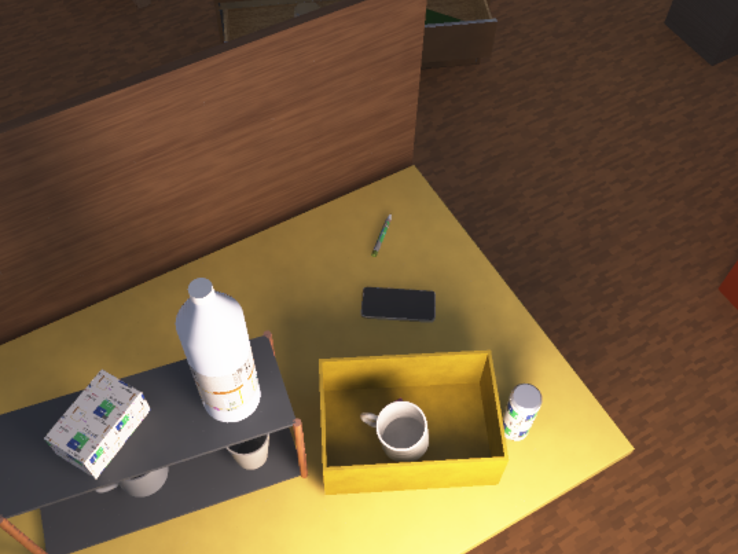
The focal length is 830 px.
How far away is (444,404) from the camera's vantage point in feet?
4.982

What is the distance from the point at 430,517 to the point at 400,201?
678mm

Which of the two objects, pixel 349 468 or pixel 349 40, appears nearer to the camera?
pixel 349 468

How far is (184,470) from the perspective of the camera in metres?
1.439

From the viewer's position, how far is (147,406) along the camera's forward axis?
49.07 inches

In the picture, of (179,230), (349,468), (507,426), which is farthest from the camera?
(179,230)

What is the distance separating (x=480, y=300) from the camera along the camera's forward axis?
1644 millimetres

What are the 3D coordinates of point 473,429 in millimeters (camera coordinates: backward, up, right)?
(-1493, -274, 188)

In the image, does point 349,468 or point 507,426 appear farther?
point 507,426

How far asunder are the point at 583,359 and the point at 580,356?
0.010m

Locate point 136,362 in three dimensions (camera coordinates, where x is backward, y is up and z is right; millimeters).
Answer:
(-1559, -160, -436)

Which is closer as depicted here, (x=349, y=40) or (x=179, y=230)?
(x=349, y=40)

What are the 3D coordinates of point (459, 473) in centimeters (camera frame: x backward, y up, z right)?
(-138.0, -32.6, 15.1)

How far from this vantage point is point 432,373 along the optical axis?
1.497 m

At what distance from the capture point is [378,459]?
146.0 cm

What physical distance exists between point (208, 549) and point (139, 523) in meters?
0.125

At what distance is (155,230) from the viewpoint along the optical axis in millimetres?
1590

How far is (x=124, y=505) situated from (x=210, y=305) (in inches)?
21.98

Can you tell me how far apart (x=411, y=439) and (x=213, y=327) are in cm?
52.8

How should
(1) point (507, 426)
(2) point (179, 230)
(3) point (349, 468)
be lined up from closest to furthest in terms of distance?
(3) point (349, 468) < (1) point (507, 426) < (2) point (179, 230)

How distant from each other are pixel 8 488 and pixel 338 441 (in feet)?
1.783

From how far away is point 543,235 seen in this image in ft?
8.127

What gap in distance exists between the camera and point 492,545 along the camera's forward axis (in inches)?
78.03
